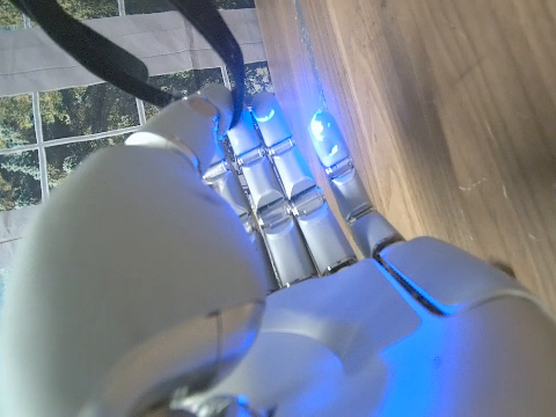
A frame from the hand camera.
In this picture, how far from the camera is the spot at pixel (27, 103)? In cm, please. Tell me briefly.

Somewhere near 58.2 centimeters.

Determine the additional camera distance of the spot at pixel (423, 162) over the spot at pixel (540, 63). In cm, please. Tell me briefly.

Around 7.7 centimeters, I think.

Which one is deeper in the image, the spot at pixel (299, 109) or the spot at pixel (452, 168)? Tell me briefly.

The spot at pixel (299, 109), I'd say.

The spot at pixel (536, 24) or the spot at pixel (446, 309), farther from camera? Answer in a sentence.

The spot at pixel (536, 24) is deeper.

